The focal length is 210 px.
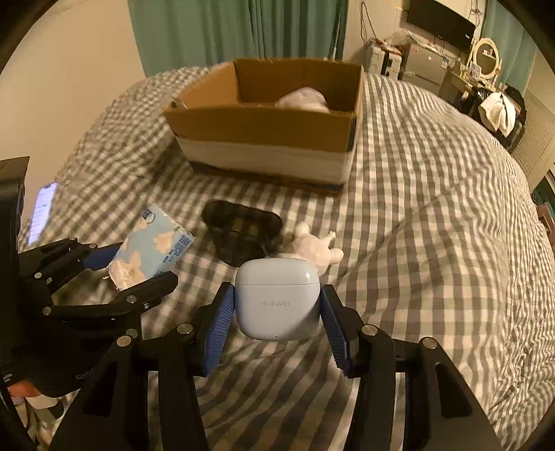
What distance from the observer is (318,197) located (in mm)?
246

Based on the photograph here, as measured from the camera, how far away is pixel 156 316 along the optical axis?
0.610ft

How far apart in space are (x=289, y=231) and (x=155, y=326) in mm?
177

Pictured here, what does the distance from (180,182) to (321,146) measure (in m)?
0.204

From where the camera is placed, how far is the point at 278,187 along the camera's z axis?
0.257 m

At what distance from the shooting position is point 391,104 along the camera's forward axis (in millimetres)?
315

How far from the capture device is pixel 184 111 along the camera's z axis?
0.646ft

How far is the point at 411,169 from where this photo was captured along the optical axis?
0.757 ft

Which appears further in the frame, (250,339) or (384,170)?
(384,170)

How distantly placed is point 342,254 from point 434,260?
0.303ft

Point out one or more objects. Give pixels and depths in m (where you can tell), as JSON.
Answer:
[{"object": "lit phone", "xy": [41, 211]}, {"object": "checked bedspread", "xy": [433, 226], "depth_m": 0.171}, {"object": "bed", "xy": [263, 194], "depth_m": 0.252}, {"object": "pale blue Huawei earbud case", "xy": [277, 301], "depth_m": 0.104}, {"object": "small white plush toy", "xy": [315, 248], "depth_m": 0.196}]

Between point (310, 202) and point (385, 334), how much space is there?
0.189 metres

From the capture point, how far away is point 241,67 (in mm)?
285

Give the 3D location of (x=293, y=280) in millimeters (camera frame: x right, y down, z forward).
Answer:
(10, 26, 106)

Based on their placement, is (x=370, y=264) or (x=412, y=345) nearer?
(x=412, y=345)

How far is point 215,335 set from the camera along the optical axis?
0.076 metres

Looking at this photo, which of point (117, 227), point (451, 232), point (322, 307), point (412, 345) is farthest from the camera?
point (117, 227)

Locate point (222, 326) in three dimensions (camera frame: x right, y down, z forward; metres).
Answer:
(-0.023, 0.044, 0.088)
